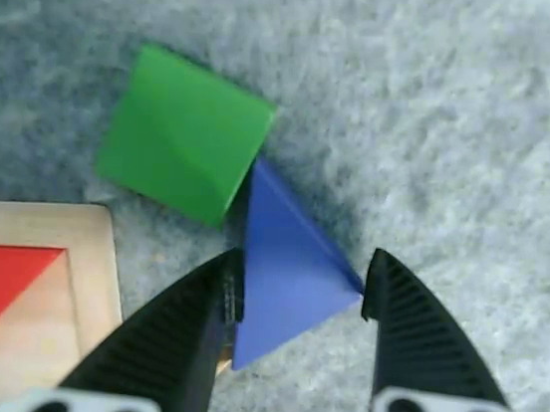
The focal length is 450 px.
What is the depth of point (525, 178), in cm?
11.9
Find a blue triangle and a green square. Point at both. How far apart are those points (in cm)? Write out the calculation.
Blue triangle: at (300, 281), depth ≈ 11.7 cm
Green square: at (185, 136), depth ≈ 11.0 cm
Difference across the image ≈ 4.7 cm
Depth difference = 11.7 - 11.0 = 0.7 cm
Total distance = √(difference across the image² + depth difference²) = √(4.7² + 0.7²) = 4.8 cm
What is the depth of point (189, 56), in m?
0.114
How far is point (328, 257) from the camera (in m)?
0.115
